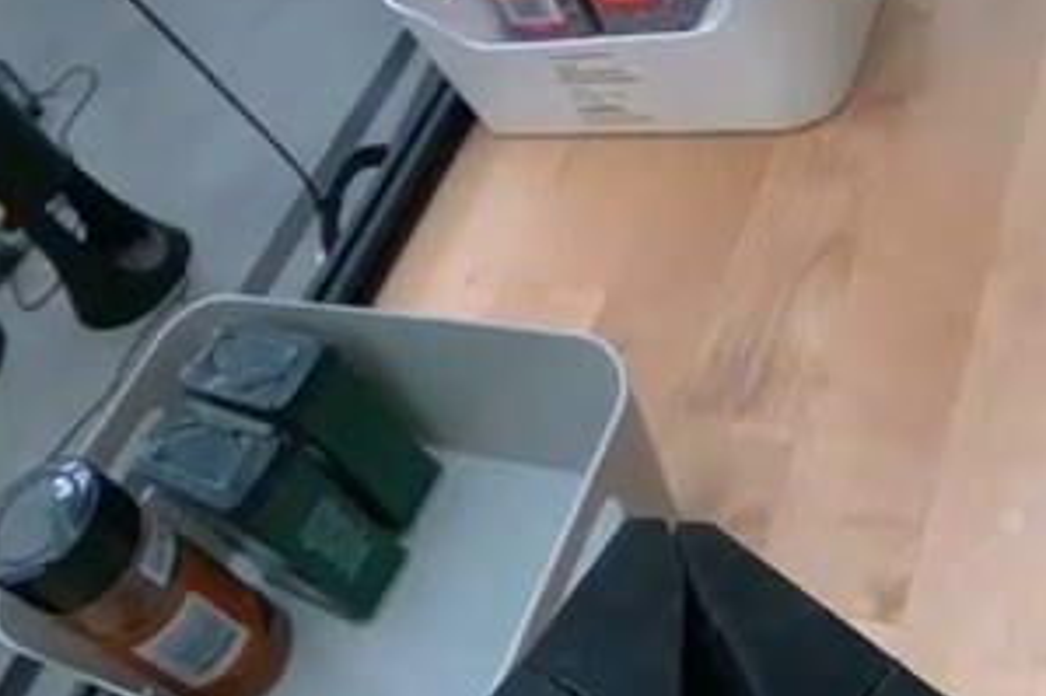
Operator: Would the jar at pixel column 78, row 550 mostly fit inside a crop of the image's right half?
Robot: No
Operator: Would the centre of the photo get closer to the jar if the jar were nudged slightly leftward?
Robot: No
